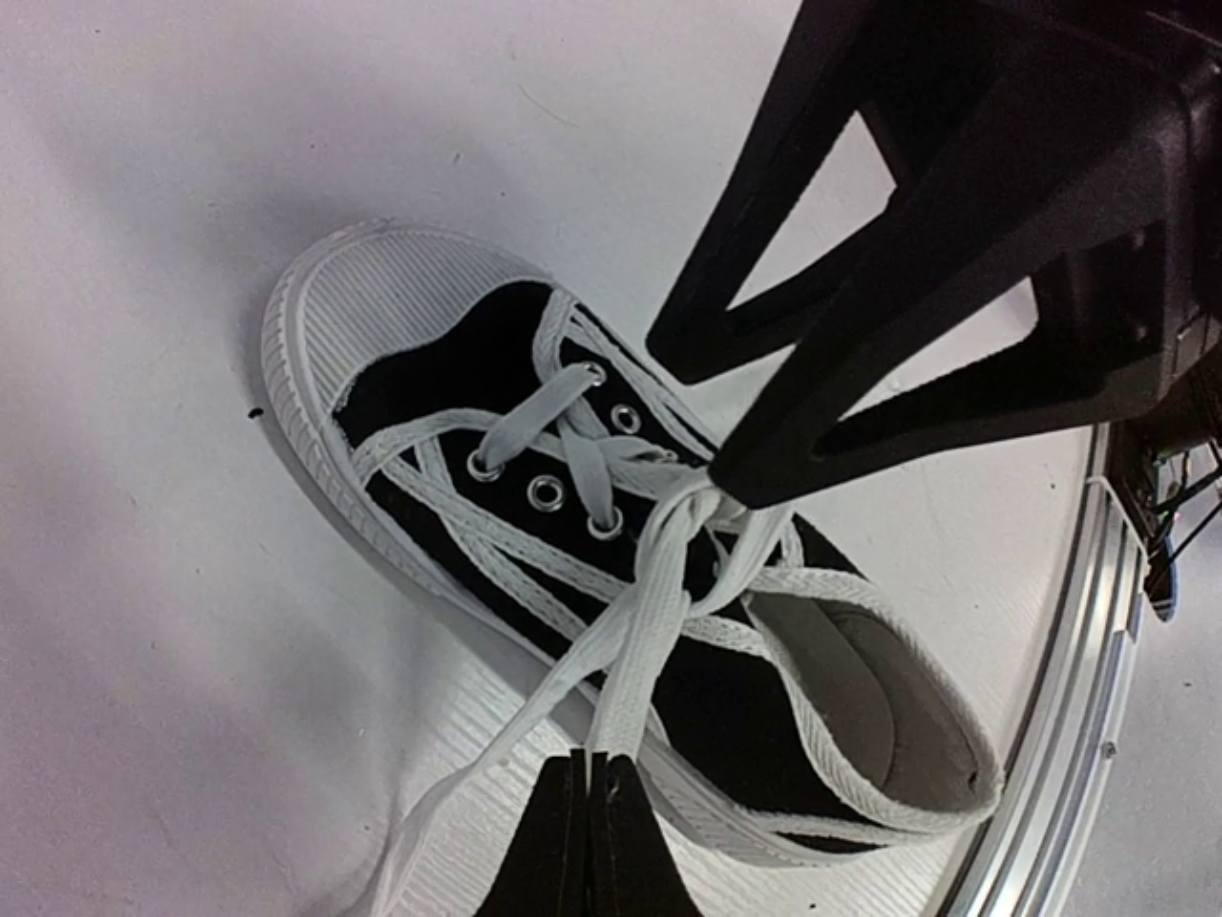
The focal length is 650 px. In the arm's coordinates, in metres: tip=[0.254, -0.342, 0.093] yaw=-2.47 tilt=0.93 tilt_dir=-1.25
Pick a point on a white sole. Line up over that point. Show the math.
White sole: pixel (354, 335)
Where the gripper would land: (465, 744)
Gap right in the image ≈ -0.045 m
Gap up in the image ≈ 0.097 m
Image right, in the arm's axes = (cos(yaw), sin(yaw)) = (cos(-2.47), sin(-2.47)) = (-0.783, -0.622)
Image up, in the arm's axes = (-sin(yaw), cos(yaw)) = (0.622, -0.783)
Move = gap right × image right + gap up × image up = -0.045 × (-0.783, -0.622) + 0.097 × (0.622, -0.783) = (0.096, -0.048) m
New position = tip + move = (0.254, -0.342) + (0.096, -0.048) = (0.350, -0.390) m
Length of the move = √(0.096² + (-0.048)²) = 0.107 m
Lined up already (within 0.02 m)? 0.107 ≥ 0.02, so no
